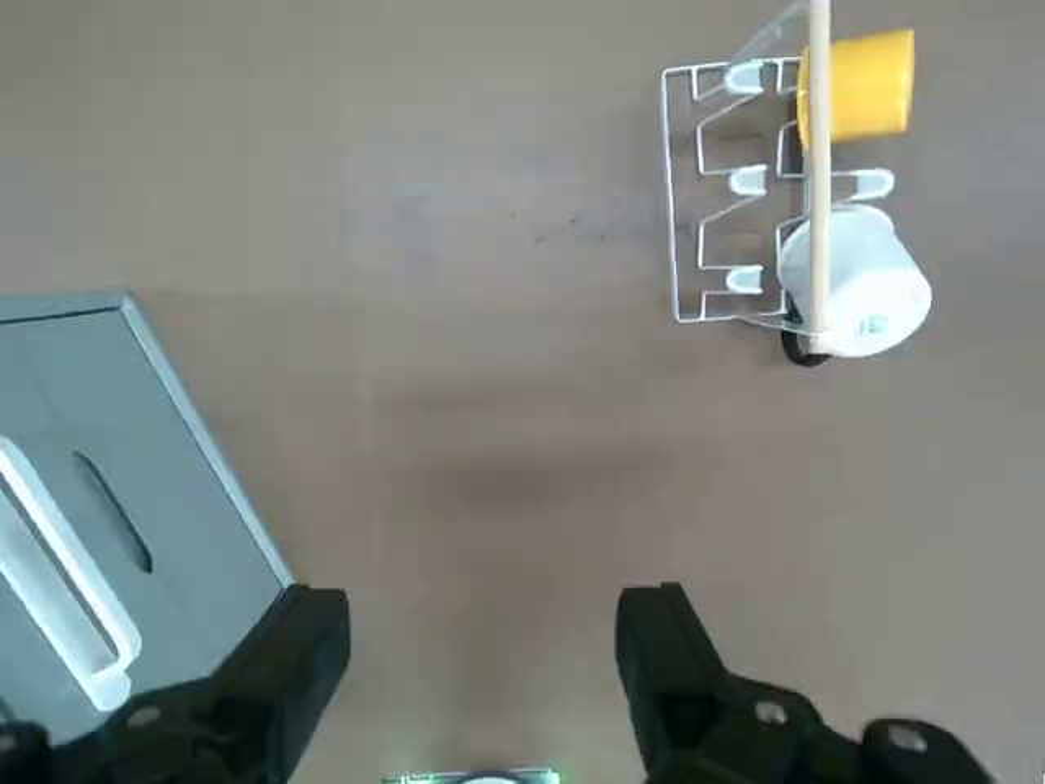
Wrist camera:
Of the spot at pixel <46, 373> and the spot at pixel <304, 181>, the spot at pixel <304, 181> is lower.
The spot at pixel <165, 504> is 10.6 centimeters above the tabletop.
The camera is 61.3 centimeters above the tabletop.
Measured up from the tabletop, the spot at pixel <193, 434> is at 1.7 centimeters.
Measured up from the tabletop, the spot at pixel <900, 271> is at 15.1 centimeters.
